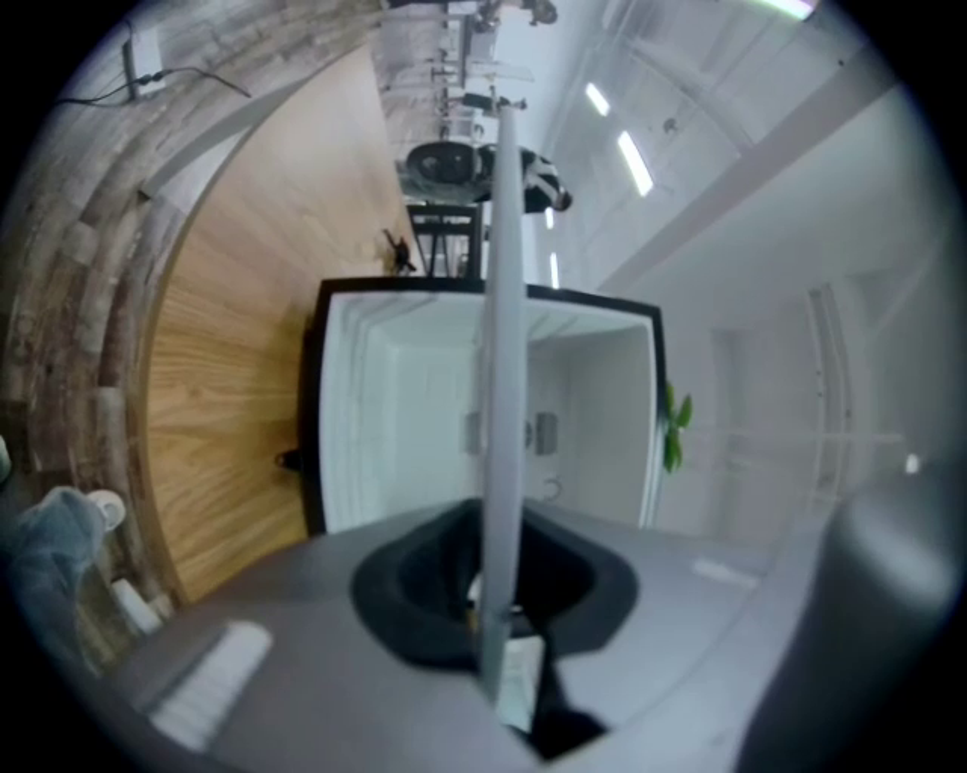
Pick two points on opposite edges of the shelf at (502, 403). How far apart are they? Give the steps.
True size ≈ 1.3 cm
Edges: (486, 403), (525, 404)
Size in pixels = √((525 - 486)² + (404 - 403)²) = 39 px
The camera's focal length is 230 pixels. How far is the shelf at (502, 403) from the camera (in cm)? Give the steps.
Distance = focal length · true size / size in pixels = 230 · 1.3 / 39 = 7.7 cm
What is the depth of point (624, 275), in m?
1.618
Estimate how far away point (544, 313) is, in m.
0.272
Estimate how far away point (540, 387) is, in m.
0.453
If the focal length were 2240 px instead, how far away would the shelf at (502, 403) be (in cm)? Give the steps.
Distance = focal length · true size / size in pixels = 2240 · 1.3 / 39 = 74.7 cm
